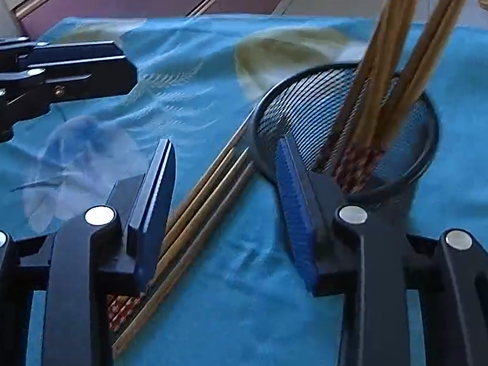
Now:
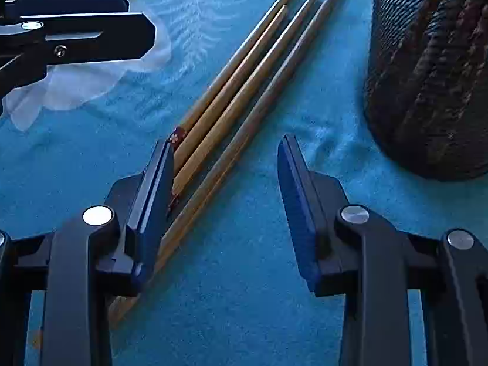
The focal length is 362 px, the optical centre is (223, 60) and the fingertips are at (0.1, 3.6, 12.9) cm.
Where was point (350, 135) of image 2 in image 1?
[268, 249]
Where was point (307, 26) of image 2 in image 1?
[246, 166]
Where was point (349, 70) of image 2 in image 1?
[272, 203]
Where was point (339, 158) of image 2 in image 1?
[259, 264]
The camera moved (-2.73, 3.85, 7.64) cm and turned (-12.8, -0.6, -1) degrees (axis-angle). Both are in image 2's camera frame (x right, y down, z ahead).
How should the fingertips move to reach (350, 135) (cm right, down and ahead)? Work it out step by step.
Same point in image 1: (268, 249)
Lens distortion: noticeable, but triangulation still works here
Without the rotation = (268, 249) rotated by (12.8, 0.6, 1) degrees = (266, 156)
Shift in x = 266 - 350 = -84 px
Pixels from centre = 266 - 223 = 43 px
Depth = (focal length * move right - pixels from centre * move ahead) / shift = (362 * (-2.73) - 43 * 7.64) / (-84) = (-988.26 - 328.52) / (-84) = -1316.78 / (-84) = 15.7 cm
Right of the camera: about 5.8 cm
Down from the camera: about 3.4 cm
From the fingertips = (right, down, depth) - fingertips = (5.8, 3.4, 15.7) - (0.1, 3.6, 12.9) = (5.7, -0.2, 2.8) cm
Would closing now pinch that exact spot? no
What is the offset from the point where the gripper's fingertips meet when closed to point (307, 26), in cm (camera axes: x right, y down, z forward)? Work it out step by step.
Same point in image 1: (246, 166)
Lens distortion: small
Without the rotation = (246, 166) rotated by (12.8, 0.6, 1) degrees = (248, 83)
Shift in x = 248 - 307 = -59 px
Pixels from centre = 248 - 223 = 25 px
Depth = (focal length * move right - pixels from centre * move ahead) / shift = (362 * (-2.73) - 25 * 7.64) / (-59) = (-988.26 - 191) / (-59) = -1179.26 / (-59) = 20.0 cm
Right of the camera = (x - centre x) * depth / focal length = (307 - 223) * 20.0 / 362 = 4.6 cm
Down from the camera = (y - centre y) * depth / focal length = (26 - 60) * 20.0 / 362 = -1.9 cm
From the fingertips = (right, down, depth) - fingertips = (4.6, -1.9, 20.0) - (0.1, 3.6, 12.9) = (4.5, -5.5, 7.1) cm
Would closing now pinch that exact spot? no
